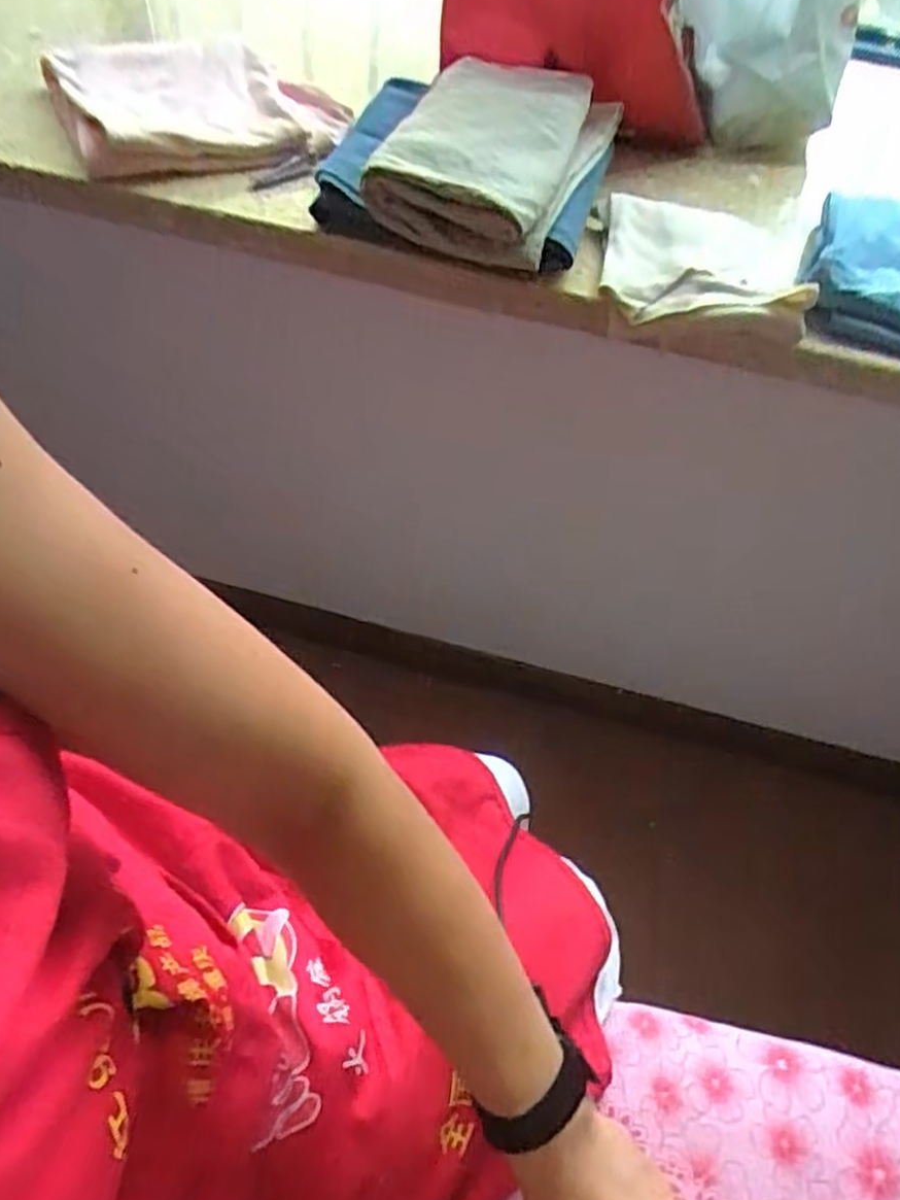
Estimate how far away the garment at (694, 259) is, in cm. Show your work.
Opposite edges: (602, 264), (818, 288)
True size ≈ 19.3 cm
Size in the image = √((818 − 602)² + (288 − 264)²) = 217 px
Focal length ≈ 780 px
Distance = focal length × true size ÷ size in the image = 780 × 19.3 ÷ 217 = 69.4 cm
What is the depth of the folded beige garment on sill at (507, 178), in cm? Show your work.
Opposite edges: (539, 68), (431, 251)
True size ≈ 18.9 cm
Size in the image = √((539 − 431)² + (251 − 68)²) = 212 px
Distance = focal length × true size ÷ size in the image = 780 × 18.9 ÷ 212 = 69.5 cm
